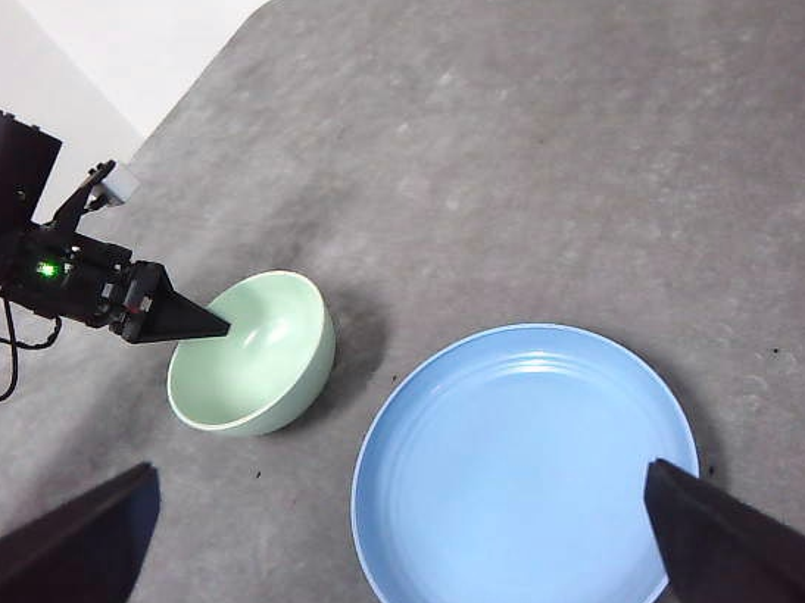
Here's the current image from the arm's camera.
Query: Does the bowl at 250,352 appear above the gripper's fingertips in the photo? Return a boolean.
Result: True
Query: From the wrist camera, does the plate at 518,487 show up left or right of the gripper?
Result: Right
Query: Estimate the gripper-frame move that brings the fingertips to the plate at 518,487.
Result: 6.9 cm to the right / 16.0 cm down / 22.6 cm forward
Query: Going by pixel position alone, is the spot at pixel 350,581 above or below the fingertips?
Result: Below
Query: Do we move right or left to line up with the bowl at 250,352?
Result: Left
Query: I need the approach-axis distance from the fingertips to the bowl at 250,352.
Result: 39.6 cm
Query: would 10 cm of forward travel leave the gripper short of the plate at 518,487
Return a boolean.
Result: True
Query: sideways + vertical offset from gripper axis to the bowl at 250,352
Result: 12.4 cm to the left / 14.8 cm down
